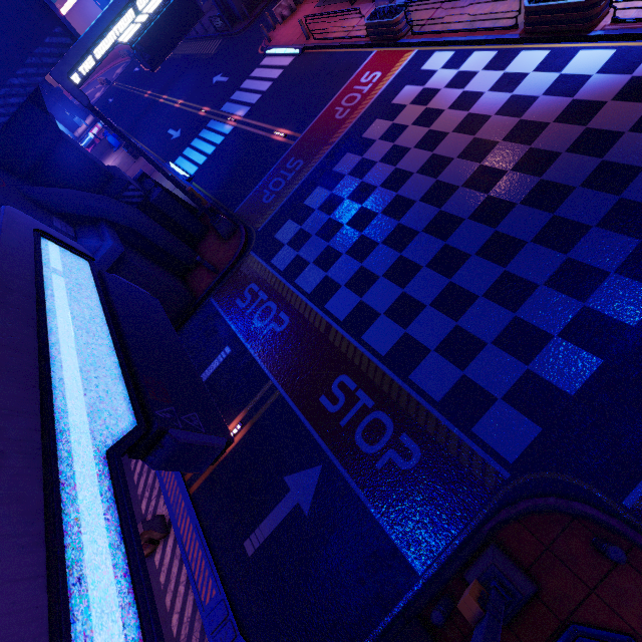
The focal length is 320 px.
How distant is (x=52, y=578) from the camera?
3.66ft

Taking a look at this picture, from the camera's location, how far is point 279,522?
8.19m

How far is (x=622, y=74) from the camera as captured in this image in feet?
28.7

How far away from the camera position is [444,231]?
9.40 meters

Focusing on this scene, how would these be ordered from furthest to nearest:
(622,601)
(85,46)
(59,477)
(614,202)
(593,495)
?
(85,46), (614,202), (593,495), (622,601), (59,477)

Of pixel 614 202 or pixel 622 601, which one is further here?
pixel 614 202

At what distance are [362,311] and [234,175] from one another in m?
12.3

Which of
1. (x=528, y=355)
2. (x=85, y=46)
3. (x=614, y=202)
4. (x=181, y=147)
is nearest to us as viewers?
(x=528, y=355)

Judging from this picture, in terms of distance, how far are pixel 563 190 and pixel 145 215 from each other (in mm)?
14412

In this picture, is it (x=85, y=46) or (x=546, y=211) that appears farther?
(x=85, y=46)

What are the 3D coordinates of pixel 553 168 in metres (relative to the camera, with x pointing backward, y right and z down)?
(-8.59, 6.21, -4.09)

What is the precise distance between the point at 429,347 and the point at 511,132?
7.19 m

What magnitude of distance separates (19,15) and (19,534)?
13.9m

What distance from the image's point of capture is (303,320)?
34.8 ft

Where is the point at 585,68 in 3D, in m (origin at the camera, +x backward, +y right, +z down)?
(-9.39, 7.73, -7.38)

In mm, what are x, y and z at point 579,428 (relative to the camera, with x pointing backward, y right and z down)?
(-6125, 4929, 2058)

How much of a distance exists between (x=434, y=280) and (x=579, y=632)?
7.17 metres

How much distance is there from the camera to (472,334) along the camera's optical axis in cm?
780

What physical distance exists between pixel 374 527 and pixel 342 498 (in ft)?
3.10

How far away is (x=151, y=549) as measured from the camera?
9.61 metres

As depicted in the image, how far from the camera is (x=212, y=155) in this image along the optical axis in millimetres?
19734

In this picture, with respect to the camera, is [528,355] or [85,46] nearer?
[528,355]

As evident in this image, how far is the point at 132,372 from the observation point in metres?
2.50
